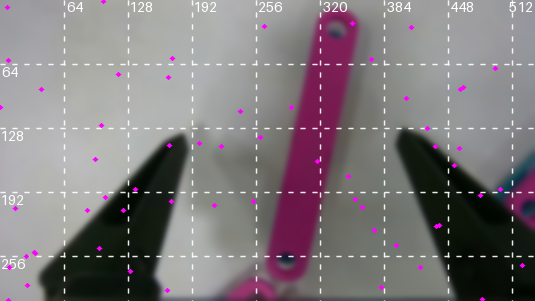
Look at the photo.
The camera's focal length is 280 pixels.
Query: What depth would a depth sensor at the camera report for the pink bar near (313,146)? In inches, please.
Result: 5.0 in
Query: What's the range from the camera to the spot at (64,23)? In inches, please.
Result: 5.9 in
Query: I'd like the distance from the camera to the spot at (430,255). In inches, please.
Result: 5.4 in
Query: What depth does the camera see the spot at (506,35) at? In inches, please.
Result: 5.4 in
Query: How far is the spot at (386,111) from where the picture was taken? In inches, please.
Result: 5.5 in
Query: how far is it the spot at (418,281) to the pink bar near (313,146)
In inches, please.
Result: 3.5 in
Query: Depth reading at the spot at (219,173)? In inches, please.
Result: 5.7 in
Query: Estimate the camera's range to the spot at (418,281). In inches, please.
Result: 5.4 in
